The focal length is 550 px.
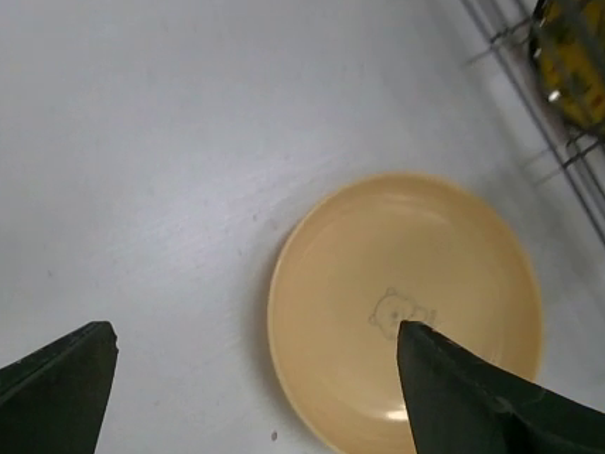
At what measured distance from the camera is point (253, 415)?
0.346 meters

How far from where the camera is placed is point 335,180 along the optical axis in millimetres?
398

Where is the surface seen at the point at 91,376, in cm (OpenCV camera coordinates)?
(-5.0, 3.6, 12.7)

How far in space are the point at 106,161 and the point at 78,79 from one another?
5.7cm

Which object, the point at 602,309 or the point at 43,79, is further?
the point at 602,309

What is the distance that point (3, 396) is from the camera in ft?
0.288

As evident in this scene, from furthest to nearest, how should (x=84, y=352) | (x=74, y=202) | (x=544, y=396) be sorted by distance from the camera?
(x=74, y=202)
(x=84, y=352)
(x=544, y=396)

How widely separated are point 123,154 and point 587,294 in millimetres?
364

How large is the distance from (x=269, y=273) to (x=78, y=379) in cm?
25.3

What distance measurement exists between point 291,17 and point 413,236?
0.595 feet

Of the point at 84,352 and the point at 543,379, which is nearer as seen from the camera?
the point at 84,352

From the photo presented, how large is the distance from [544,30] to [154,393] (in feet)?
1.285

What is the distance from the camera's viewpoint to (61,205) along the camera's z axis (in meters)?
0.338

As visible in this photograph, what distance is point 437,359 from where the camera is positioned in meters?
0.112

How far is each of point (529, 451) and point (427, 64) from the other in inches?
15.93

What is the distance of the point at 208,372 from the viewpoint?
0.344 meters

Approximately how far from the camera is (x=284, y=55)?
406 millimetres

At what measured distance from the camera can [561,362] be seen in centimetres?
42.2

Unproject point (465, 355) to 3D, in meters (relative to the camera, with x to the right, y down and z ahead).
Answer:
(0.033, 0.026, 0.111)

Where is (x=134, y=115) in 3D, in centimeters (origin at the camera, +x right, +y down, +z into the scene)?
(-11.0, -7.3, 36.4)

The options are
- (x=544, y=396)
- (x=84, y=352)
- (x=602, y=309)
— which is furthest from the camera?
(x=602, y=309)

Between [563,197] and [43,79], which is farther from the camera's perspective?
[563,197]

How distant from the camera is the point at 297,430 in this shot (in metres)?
0.353
